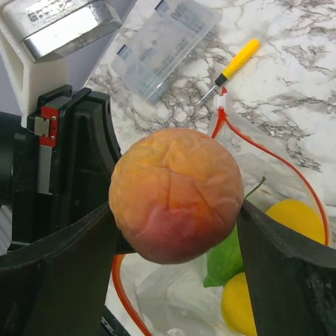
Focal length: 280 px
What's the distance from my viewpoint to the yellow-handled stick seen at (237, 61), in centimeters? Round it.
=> 46 centimeters
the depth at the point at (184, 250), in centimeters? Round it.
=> 11 centimeters
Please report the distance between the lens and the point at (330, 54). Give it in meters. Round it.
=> 0.40 meters
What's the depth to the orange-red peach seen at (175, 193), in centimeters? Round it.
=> 11 centimeters
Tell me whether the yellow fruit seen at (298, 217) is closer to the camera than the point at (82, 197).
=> No
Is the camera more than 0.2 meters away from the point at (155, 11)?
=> Yes
